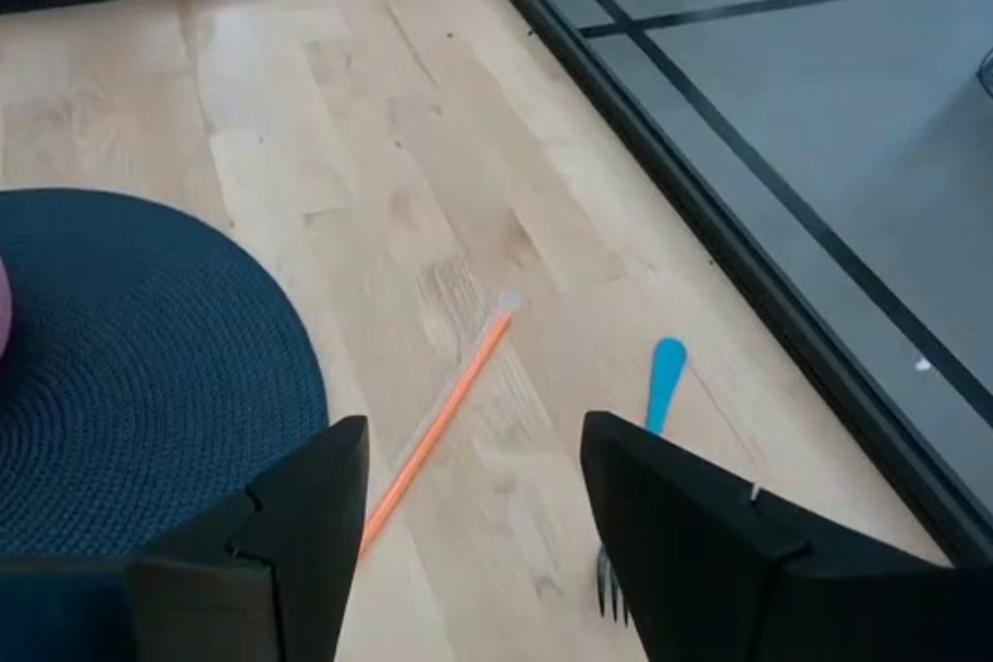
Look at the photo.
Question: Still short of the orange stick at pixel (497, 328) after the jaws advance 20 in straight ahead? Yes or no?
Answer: no

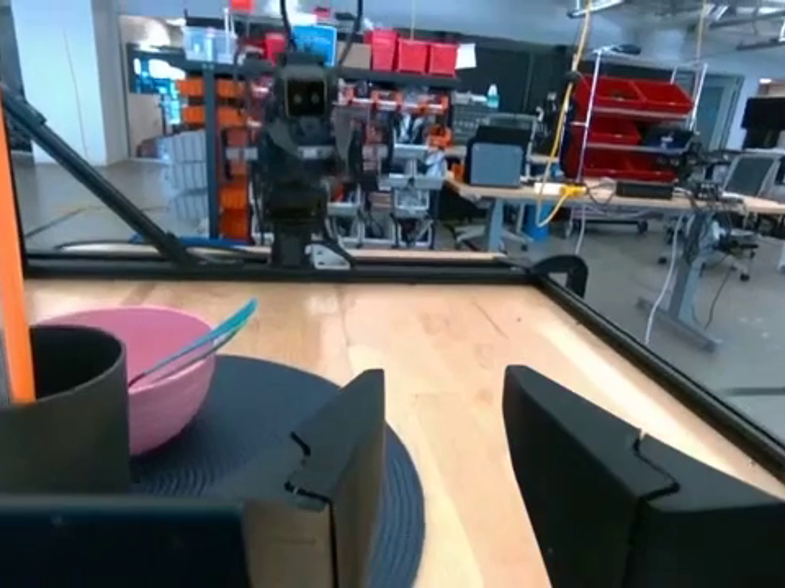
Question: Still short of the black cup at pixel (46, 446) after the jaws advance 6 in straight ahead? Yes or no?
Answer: no

